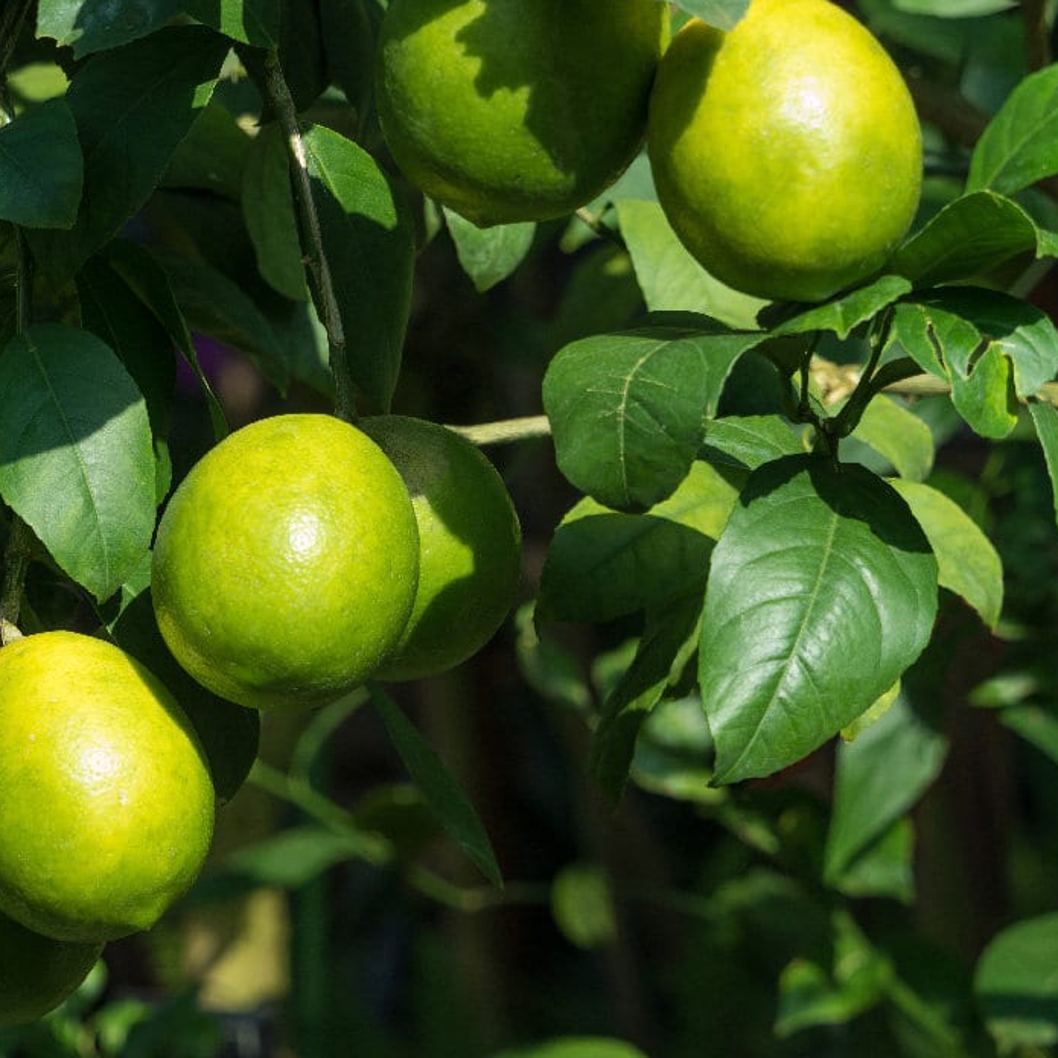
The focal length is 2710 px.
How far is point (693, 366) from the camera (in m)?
0.57
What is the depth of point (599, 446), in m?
0.56
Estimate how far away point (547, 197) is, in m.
0.60
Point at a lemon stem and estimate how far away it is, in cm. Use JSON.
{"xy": [311, 235], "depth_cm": 62.9}
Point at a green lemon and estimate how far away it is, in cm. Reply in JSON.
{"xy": [784, 146], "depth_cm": 57.1}
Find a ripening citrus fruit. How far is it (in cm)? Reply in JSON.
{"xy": [76, 789], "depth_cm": 59.7}
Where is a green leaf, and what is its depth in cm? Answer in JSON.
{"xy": [810, 609], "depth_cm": 59.3}
